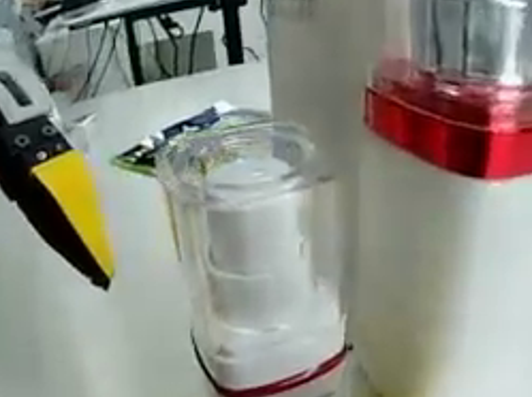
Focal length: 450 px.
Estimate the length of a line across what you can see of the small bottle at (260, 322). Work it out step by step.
Physical size ≈ 2.6 cm
Edge pixels: (193, 336), (340, 307)
Size in pixels = √((340 − 193)² + (336 − 307)²) = 150 px
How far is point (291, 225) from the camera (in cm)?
6.5
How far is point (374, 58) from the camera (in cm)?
9.5
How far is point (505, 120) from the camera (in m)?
0.06
